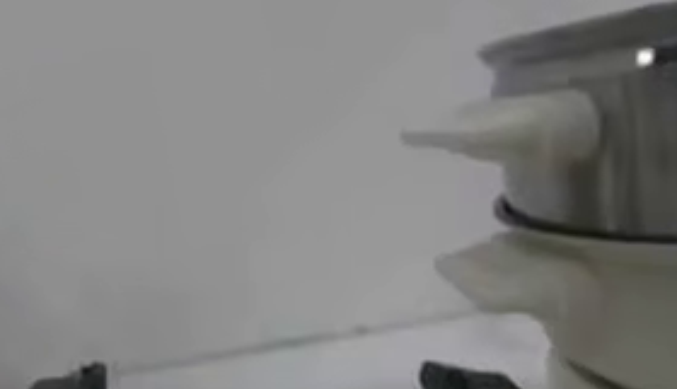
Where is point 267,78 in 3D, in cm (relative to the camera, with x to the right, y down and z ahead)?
(-6.7, -10.6, 72.6)

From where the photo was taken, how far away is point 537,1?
28.71 inches

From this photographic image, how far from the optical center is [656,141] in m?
0.253

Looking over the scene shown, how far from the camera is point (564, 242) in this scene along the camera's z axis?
0.285m

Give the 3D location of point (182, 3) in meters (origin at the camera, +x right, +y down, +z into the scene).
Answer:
(-0.144, -0.175, 0.717)

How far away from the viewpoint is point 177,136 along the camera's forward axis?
2.387 ft

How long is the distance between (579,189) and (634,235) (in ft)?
0.081

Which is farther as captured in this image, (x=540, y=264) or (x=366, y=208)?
(x=366, y=208)

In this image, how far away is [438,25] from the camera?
728 millimetres

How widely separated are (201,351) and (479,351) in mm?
260

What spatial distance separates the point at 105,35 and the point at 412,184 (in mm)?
315

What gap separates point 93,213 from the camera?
0.731 m

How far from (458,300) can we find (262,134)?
0.771 ft

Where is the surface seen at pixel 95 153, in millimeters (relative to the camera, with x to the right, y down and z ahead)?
(-230, -39, 726)

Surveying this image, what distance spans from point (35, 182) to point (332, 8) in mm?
322

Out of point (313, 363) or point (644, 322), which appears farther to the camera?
point (313, 363)

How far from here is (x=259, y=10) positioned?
2.363 feet

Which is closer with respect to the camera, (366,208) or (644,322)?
(644,322)

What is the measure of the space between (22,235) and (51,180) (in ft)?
0.202

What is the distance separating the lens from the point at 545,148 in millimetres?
276

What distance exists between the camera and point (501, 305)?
293 mm
